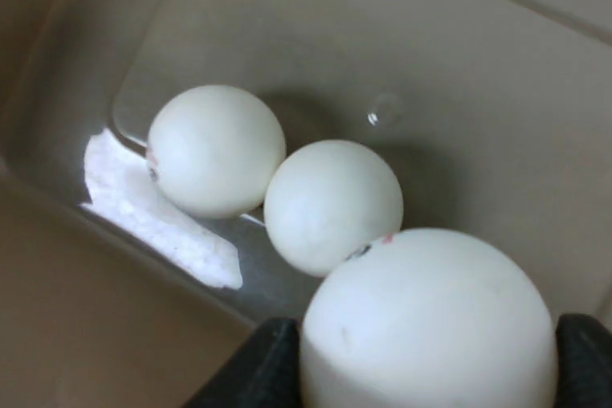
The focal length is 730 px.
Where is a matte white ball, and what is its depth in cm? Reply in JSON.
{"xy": [333, 201], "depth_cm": 19.3}
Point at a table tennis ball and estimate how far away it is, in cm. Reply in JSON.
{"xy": [430, 348], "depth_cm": 9.7}
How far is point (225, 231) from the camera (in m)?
0.238
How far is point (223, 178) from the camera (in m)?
0.205
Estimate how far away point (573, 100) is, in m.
0.217
